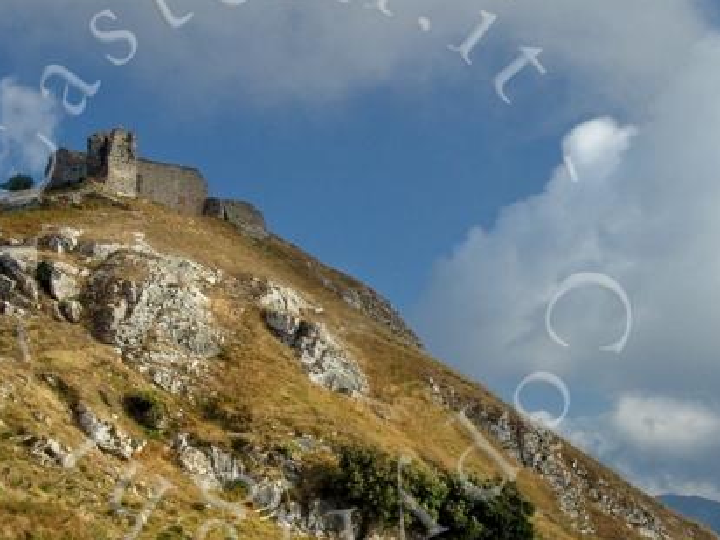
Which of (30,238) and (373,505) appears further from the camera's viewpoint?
(30,238)

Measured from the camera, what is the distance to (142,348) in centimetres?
6547

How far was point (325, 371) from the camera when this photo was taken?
76.2 meters

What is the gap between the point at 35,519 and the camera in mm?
31617

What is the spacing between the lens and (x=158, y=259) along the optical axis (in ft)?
245

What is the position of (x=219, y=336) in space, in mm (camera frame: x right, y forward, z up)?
(-10313, 71658, -4897)

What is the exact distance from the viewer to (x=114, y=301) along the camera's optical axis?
6659cm

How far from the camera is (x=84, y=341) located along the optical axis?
205 feet

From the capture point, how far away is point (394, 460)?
65.6m

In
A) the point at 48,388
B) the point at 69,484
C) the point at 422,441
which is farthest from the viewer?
the point at 422,441

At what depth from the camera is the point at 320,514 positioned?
193 ft

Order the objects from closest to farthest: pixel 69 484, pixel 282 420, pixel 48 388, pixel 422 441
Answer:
pixel 69 484
pixel 48 388
pixel 282 420
pixel 422 441

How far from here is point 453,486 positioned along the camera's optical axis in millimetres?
67186

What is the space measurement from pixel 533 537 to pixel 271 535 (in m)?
22.2

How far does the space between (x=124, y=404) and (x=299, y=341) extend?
68.0 feet

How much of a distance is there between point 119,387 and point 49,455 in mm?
13491

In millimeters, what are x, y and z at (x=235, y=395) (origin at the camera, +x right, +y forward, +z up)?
(-8336, 65267, -8392)

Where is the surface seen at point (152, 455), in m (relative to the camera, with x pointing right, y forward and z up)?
(-11.77, 55.50, -10.54)

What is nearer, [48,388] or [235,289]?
[48,388]

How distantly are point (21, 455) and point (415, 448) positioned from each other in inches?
1392

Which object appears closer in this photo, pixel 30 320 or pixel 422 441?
pixel 30 320

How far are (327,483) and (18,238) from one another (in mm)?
29582

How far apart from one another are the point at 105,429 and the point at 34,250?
64.9ft
